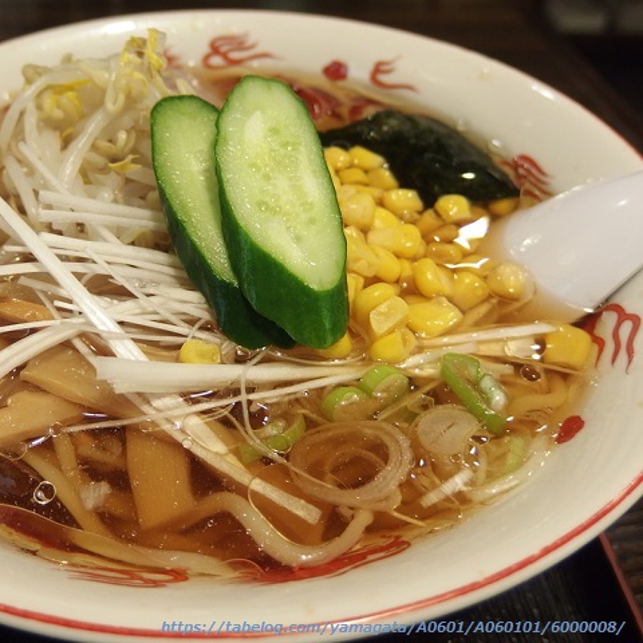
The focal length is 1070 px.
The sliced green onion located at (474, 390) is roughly 8 mm across.
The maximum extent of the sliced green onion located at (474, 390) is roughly 21 mm.
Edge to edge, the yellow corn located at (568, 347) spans 9 mm.
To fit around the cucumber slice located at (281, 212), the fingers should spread 24 mm.
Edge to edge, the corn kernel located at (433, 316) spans 9 mm.
